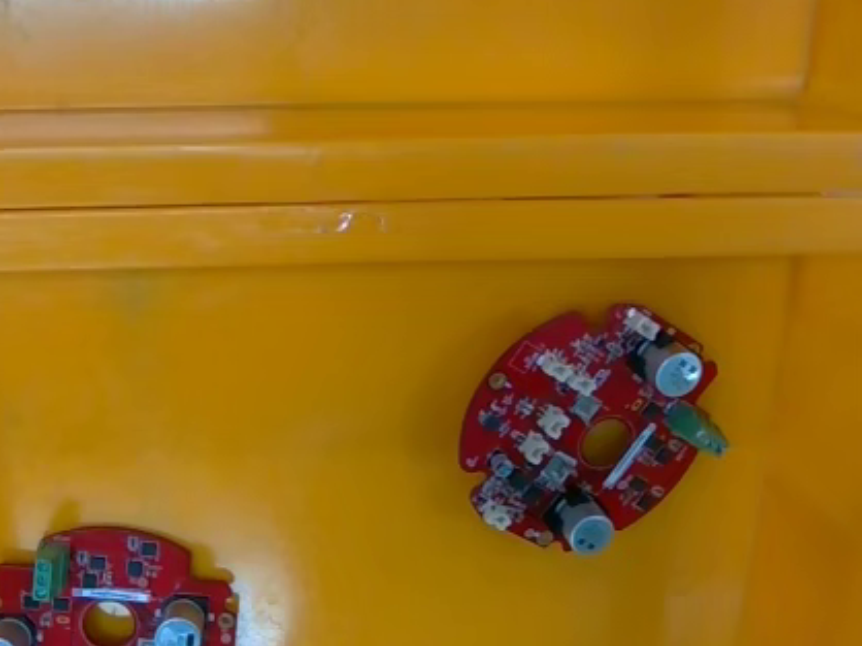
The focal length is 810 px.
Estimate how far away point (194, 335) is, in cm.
26.9
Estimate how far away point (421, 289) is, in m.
0.27
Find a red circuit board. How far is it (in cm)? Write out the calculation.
Pixel: (568, 376)
Edges: (518, 533), (653, 314)
Apparent size = √((653 − 518)² + (533 − 314)²) = 257 px
Real size ≈ 9.0 cm
Distance from the camera = focal length × real size ÷ apparent size = 810 × 9.0 ÷ 257 = 28.4 cm
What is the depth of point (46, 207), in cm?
19.4
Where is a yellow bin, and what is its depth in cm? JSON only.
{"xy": [254, 230], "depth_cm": 19.8}
